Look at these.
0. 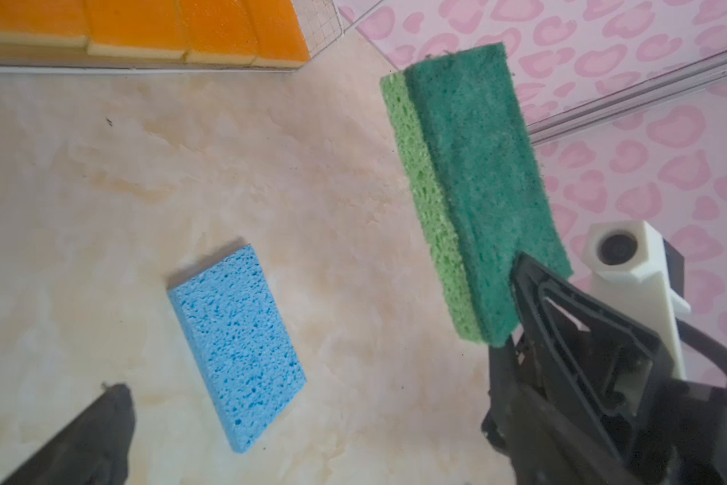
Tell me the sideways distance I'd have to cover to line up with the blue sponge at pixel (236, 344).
5.8 centimeters left
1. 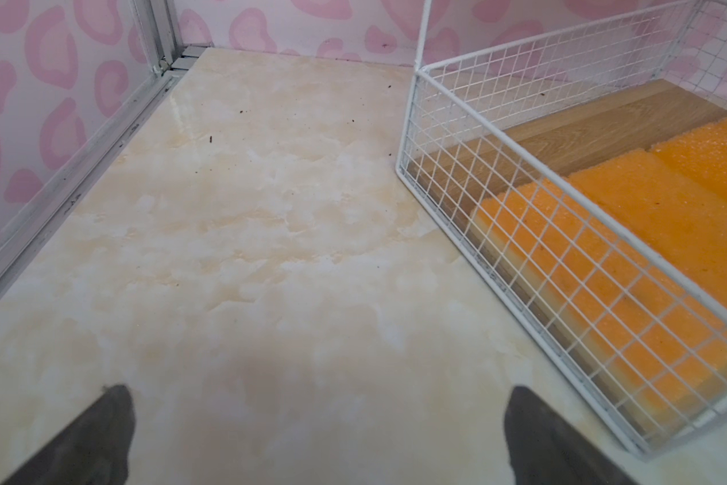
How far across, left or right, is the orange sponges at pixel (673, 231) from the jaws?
20.2 centimeters right
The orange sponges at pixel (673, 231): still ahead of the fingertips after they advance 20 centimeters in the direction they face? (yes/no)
No
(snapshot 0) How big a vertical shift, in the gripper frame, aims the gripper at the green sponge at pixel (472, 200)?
1.0 centimeters up
